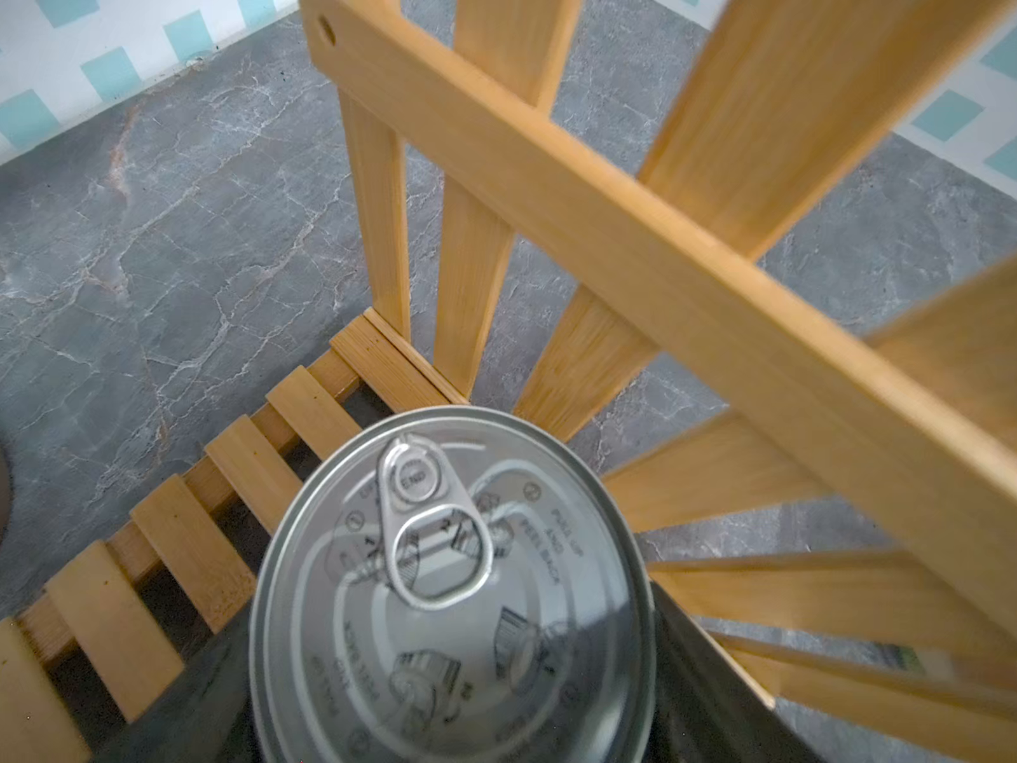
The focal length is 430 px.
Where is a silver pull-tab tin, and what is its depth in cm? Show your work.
Pixel: (422, 491)
Edges: (381, 525), (482, 517)
Span in pixels = sqrt((482 - 381)**2 + (525 - 517)**2) = 101 px
Real span ~ 2.0 cm
Depth = focal length * real span / span in pixels = 430 * 2.0 / 101 = 8.5 cm
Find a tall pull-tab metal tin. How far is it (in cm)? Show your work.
Pixel: (452, 615)
Edges: (259, 584), (647, 584)
Span in pixels = 647 - 259 = 388 px
Real span ~ 7.3 cm
Depth = focal length * real span / span in pixels = 430 * 7.3 / 388 = 8.1 cm
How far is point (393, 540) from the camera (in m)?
0.082
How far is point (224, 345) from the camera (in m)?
0.209
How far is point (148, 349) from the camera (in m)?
0.205
